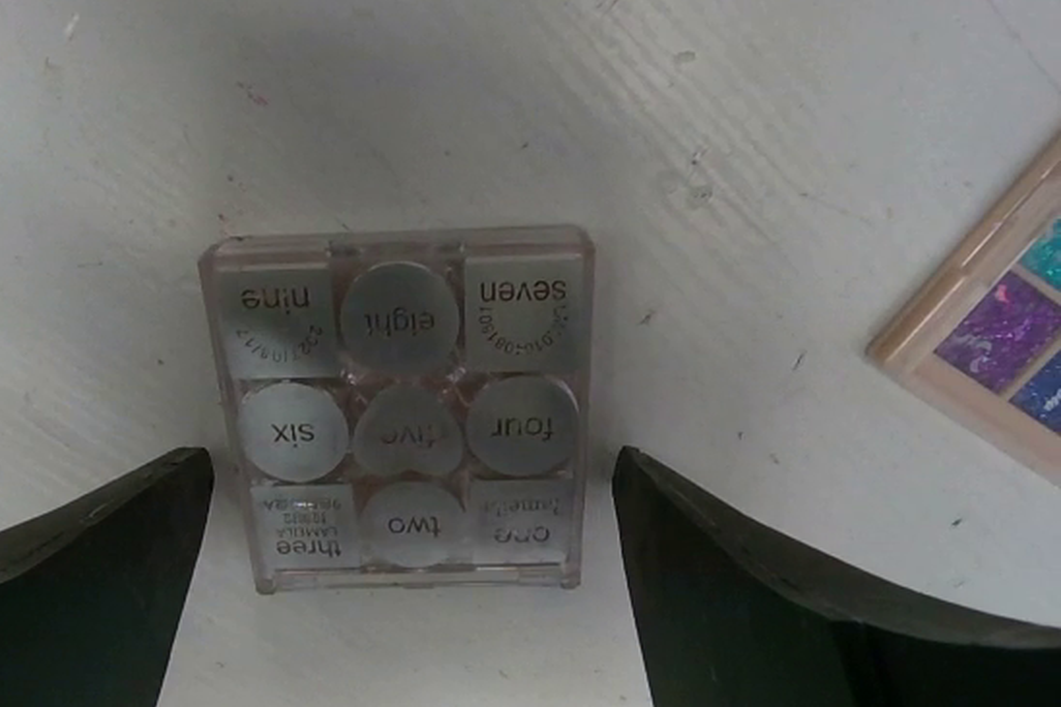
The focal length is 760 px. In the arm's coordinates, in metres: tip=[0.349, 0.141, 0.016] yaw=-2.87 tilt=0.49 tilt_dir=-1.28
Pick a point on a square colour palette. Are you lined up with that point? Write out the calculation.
Square colour palette: at (972, 345)
Spot straight below the gripper: (409, 465)
Gap right in the picture ≈ 0.101 m
Gap up in the picture ≈ 0.029 m
Picture right, in the arm's axes = (cos(yaw), sin(yaw)) = (cos(-2.87), sin(-2.87)) = (-0.963, -0.268)
Picture up, in the arm's axes = (-sin(yaw), cos(yaw)) = (0.268, -0.963)
Move = gap right × picture right + gap up × picture up = 0.101 × (-0.963, -0.268) + 0.029 × (0.268, -0.963) = (-0.089, -0.055) m
Target = tip + move = (0.349, 0.141) + (-0.089, -0.055) = (0.260, 0.086) m
Distance to move = √((-0.089)² + (-0.055)²) = 0.105 m
Lined up (within 0.02 m)? 0.105 ≥ 0.02, so no
